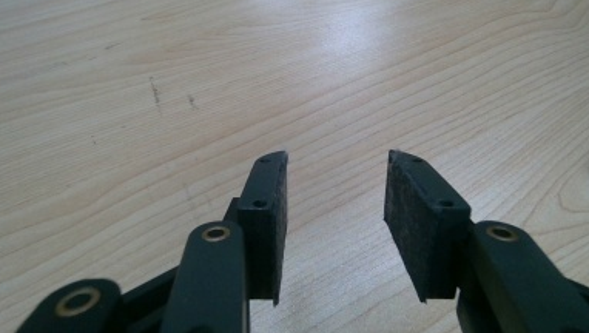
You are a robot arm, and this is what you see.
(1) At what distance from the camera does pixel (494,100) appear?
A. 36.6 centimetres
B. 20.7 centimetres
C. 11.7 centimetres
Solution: B.
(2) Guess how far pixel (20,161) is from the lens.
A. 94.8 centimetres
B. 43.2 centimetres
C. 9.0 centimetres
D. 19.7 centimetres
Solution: D.
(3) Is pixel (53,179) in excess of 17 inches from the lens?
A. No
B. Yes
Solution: A.
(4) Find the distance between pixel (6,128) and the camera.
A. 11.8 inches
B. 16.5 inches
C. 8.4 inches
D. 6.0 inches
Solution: C.
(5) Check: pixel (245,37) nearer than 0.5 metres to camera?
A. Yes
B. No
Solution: A.
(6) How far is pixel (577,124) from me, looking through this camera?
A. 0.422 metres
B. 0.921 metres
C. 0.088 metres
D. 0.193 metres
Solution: D.
